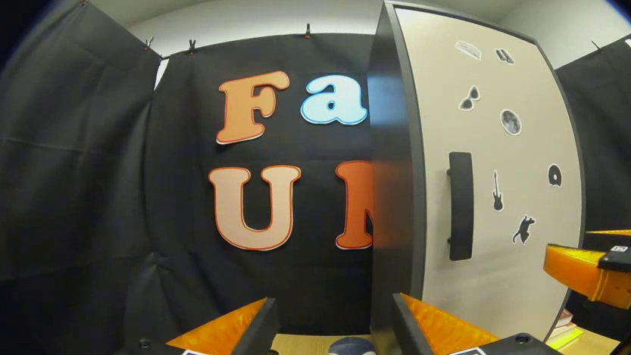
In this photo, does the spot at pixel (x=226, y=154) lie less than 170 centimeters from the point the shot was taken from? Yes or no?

yes

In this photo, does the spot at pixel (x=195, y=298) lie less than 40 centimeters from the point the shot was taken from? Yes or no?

no

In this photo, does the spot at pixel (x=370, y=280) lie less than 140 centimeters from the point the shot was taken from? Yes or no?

yes

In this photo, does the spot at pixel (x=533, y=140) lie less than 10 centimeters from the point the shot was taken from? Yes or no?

no

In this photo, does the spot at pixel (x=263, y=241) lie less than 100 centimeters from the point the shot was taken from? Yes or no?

yes

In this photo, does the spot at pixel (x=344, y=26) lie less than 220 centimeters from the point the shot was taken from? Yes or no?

yes

